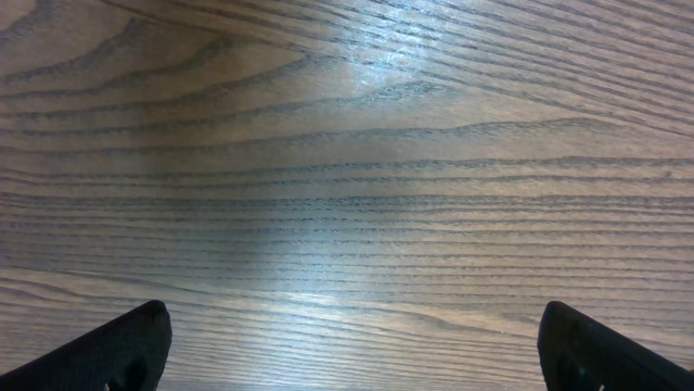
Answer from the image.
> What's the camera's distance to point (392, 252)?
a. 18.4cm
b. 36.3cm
a
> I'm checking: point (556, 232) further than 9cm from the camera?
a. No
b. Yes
b
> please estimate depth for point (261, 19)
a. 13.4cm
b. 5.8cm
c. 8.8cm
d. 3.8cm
a
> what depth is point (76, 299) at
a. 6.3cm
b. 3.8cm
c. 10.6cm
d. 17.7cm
d
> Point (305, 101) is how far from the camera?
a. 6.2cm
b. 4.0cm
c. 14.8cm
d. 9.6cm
c
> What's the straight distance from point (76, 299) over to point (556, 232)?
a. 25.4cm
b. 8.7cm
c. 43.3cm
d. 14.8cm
a
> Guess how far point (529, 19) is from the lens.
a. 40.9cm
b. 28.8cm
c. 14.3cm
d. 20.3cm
c
